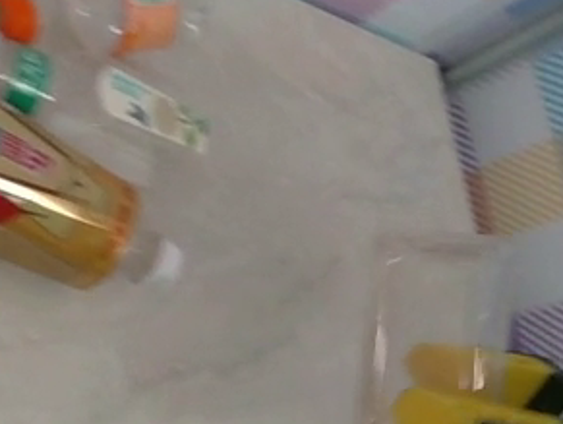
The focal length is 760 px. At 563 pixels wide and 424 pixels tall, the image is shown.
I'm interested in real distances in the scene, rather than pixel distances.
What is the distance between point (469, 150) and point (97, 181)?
2.037ft

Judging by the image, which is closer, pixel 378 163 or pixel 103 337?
pixel 103 337

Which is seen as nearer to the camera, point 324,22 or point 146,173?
point 146,173

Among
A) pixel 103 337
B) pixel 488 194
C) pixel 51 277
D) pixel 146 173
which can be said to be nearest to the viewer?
pixel 51 277

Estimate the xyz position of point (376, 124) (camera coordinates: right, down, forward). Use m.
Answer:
(0.088, -0.080, 0.741)

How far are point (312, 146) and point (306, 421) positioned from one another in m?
0.236

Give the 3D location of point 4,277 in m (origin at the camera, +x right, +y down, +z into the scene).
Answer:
(-0.150, 0.036, 0.401)

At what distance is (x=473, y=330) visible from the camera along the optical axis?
1.043 ft

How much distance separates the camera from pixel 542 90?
2.857 feet

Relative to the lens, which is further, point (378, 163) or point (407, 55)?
point (407, 55)

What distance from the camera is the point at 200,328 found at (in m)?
0.491

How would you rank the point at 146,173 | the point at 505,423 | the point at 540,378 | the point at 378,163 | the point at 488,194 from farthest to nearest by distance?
the point at 488,194
the point at 378,163
the point at 146,173
the point at 540,378
the point at 505,423

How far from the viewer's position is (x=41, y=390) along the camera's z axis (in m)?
0.392

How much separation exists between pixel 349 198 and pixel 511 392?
33.0 centimetres

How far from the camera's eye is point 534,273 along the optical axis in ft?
2.775

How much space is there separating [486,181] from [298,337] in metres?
0.427

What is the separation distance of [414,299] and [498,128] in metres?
0.622

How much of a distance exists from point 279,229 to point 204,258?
8.7 cm

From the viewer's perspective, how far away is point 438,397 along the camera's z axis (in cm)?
30.3

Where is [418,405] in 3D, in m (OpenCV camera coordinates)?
(0.056, 0.079, 0.307)

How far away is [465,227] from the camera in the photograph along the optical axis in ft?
2.632

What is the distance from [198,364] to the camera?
0.478 m

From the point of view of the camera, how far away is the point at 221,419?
476mm
